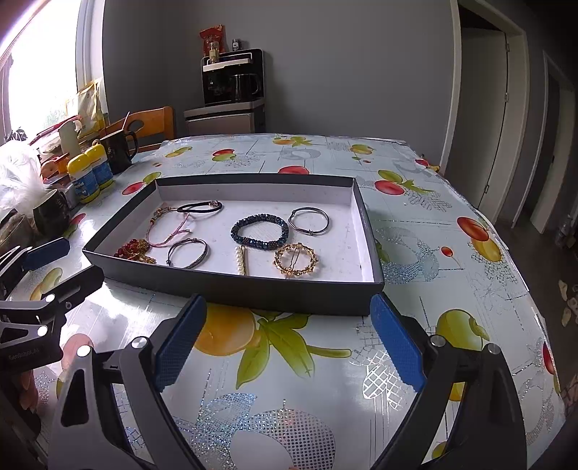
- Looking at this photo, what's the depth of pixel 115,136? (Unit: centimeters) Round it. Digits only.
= 42
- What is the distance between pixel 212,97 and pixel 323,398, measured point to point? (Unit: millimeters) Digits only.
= 1532
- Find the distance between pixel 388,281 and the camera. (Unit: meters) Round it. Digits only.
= 0.18
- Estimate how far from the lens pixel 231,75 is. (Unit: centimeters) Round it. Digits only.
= 104
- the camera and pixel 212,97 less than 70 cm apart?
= nope
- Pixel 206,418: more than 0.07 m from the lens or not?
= yep
